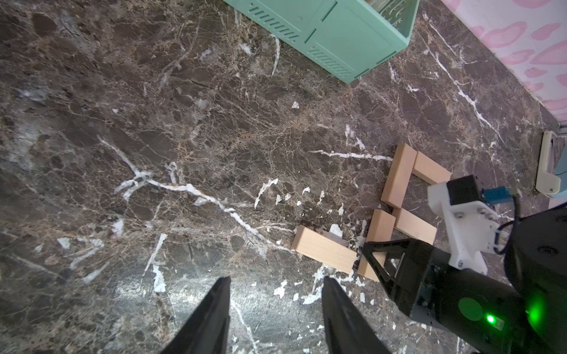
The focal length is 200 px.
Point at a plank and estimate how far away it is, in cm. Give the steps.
Position in the image: (311, 244)
Opposite edges: (318, 260), (329, 239)
Span in the image = sqrt((329 - 318)^2 + (260 - 239)^2) = 24 px
True span ≈ 2.9 cm
Distance from the camera = focal length * true span / span in the image = 200 * 2.9 / 24 = 24.2 cm
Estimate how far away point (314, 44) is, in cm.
23.3
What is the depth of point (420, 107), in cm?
33.4
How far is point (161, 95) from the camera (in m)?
0.198
